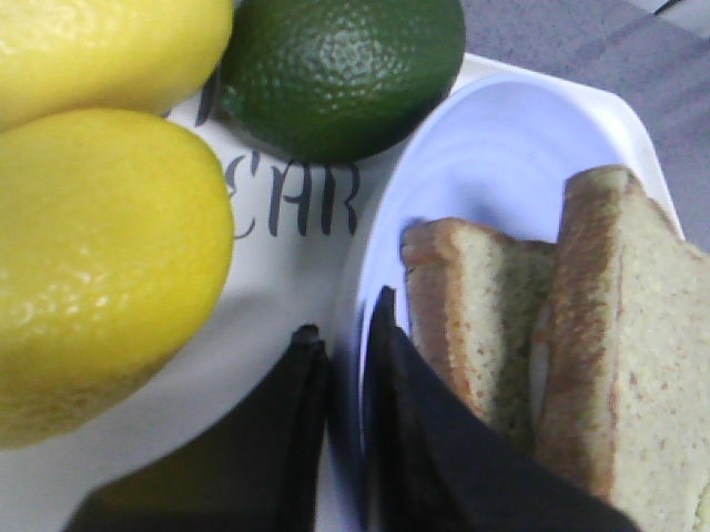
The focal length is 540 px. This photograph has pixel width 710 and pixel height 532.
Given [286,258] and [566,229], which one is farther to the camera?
[286,258]

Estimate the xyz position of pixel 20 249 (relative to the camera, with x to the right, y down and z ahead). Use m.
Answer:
(-0.058, 0.001, 0.095)

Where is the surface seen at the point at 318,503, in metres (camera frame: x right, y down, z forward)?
(-0.011, 0.079, 0.166)

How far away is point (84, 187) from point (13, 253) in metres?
0.017

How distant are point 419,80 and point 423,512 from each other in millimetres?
134

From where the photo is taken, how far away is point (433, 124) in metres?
0.153

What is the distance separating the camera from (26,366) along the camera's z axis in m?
0.093

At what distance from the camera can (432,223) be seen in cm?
17.2

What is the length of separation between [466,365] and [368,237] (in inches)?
2.29

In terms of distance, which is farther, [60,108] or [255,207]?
[255,207]

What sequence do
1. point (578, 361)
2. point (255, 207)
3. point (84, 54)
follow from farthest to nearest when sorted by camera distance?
point (255, 207)
point (578, 361)
point (84, 54)

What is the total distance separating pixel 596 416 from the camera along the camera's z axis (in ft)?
0.464

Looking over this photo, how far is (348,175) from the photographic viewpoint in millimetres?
213

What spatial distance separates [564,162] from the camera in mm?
214

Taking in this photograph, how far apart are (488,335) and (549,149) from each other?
3.30 inches

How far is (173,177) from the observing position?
0.114m

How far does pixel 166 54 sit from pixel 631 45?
42.1 centimetres

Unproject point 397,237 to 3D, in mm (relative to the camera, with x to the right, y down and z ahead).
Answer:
(14, -1, 179)

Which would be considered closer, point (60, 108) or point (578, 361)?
point (60, 108)

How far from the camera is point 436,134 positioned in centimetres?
17.4

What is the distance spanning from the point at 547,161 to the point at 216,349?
0.141 metres

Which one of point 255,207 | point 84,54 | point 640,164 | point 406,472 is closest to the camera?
point 406,472

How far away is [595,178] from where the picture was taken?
162 mm
